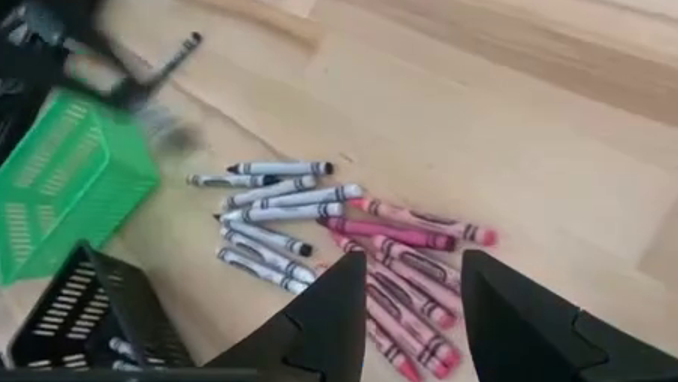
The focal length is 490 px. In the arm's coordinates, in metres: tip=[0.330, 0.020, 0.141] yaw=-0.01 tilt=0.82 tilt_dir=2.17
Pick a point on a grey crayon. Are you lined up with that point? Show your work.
Grey crayon: at (250, 167)
Where the gripper would land, going straight down: (561, 298)
Gap right in the picture ≈ -0.199 m
Gap up in the picture ≈ 0.096 m
Picture right, in the arm's axes = (cos(yaw), sin(yaw)) = (cos(-0.01), sin(-0.01)) = (1.000, -0.010)
Picture up, in the arm's axes = (-sin(yaw), cos(yaw)) = (0.010, 1.000)
Move = gap right × picture right + gap up × picture up = -0.199 × (1.000, -0.010) + 0.096 × (0.010, 1.000) = (-0.198, 0.098) m
Goal = tip + move = (0.330, 0.020) + (-0.198, 0.098) = (0.132, 0.118) m
Length of the move = √((-0.198)² + 0.098²) = 0.221 m
Lined up (within 0.02 m)? 0.221 ≥ 0.02, so no
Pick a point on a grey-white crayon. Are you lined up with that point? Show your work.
Grey-white crayon: at (304, 182)
Where the gripper would land, going straight down: (561, 298)
Gap right in the picture ≈ -0.150 m
Gap up in the picture ≈ 0.078 m
Picture right, in the arm's axes = (cos(yaw), sin(yaw)) = (cos(-0.01), sin(-0.01)) = (1.000, -0.010)
Picture up, in the arm's axes = (-sin(yaw), cos(yaw)) = (0.010, 1.000)
Move = gap right × picture right + gap up × picture up = -0.150 × (1.000, -0.010) + 0.078 × (0.010, 1.000) = (-0.149, 0.080) m
Goal = tip + move = (0.330, 0.020) + (-0.149, 0.080) = (0.181, 0.100) m
Length of the move = √((-0.149)² + 0.080²) = 0.169 m
Lined up (within 0.02 m)? 0.169 ≥ 0.02, so no
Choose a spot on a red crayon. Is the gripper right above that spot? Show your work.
Red crayon: at (421, 239)
Where the gripper would land, going straight down: (561, 298)
Gap right in the picture ≈ -0.067 m
Gap up in the picture ≈ 0.033 m
Picture right, in the arm's axes = (cos(yaw), sin(yaw)) = (cos(-0.01), sin(-0.01)) = (1.000, -0.010)
Picture up, in the arm's axes = (-sin(yaw), cos(yaw)) = (0.010, 1.000)
Move = gap right × picture right + gap up × picture up = -0.067 × (1.000, -0.010) + 0.033 × (0.010, 1.000) = (-0.067, 0.034) m
Goal = tip + move = (0.330, 0.020) + (-0.067, 0.034) = (0.263, 0.054) m
Length of the move = √((-0.067)² + 0.034²) = 0.075 m
Lined up (within 0.02 m)? 0.075 ≥ 0.02, so no
